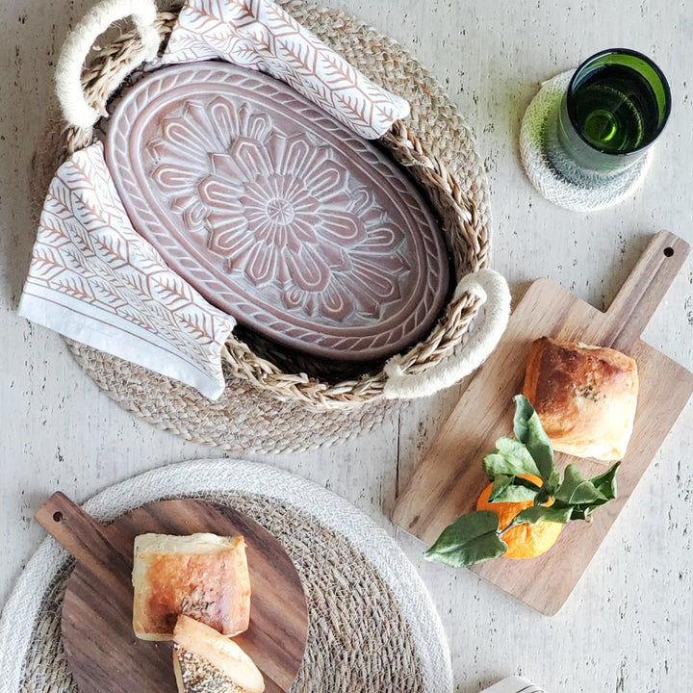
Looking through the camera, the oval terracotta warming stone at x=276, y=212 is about 36.5 inches away.
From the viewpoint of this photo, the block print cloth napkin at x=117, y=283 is 34.8 inches away.
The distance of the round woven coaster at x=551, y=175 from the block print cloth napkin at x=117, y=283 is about 13.0 inches.
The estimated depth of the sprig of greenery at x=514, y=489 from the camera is 35.0 inches.
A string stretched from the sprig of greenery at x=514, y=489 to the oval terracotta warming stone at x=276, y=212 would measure 10.1 inches.
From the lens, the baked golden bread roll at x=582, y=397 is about 36.1 inches away.
